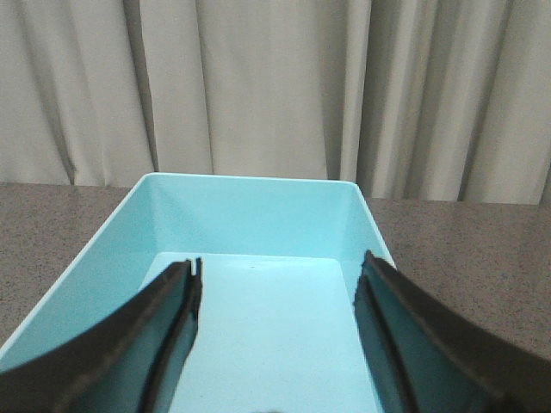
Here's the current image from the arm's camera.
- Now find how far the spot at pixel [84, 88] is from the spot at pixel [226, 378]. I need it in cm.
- distance from the spot at pixel [226, 378] to the spot at pixel [84, 88] is roughly 48.5 centimeters
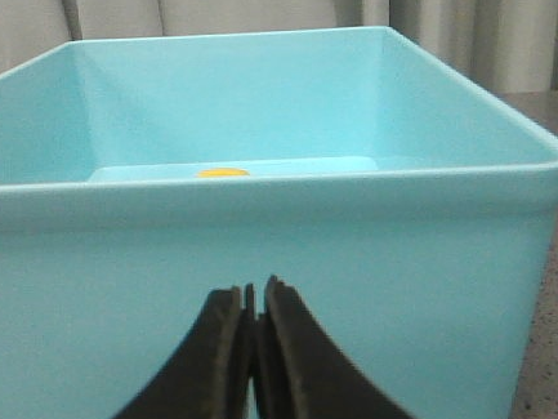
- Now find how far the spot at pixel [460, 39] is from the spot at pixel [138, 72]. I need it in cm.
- distance from the spot at pixel [138, 72] to the spot at pixel [460, 39] is roughly 38.5 centimeters
